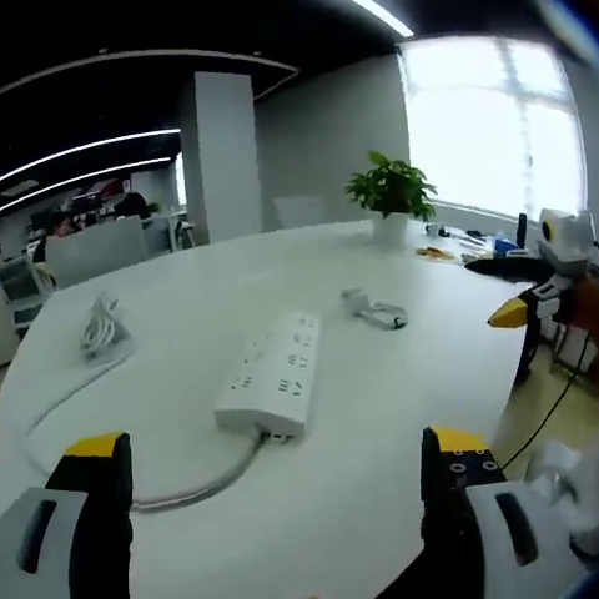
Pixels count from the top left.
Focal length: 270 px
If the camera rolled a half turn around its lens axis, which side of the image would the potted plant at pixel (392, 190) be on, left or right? Left
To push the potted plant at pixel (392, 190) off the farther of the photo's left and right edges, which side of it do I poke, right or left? Right
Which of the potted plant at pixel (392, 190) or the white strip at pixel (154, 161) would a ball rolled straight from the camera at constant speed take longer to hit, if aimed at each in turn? The white strip
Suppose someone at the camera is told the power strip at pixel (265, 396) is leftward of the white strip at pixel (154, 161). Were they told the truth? No
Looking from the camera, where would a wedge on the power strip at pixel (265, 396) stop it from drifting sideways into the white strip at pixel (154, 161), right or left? Left
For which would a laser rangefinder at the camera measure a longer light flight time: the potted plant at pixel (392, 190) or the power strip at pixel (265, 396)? The potted plant
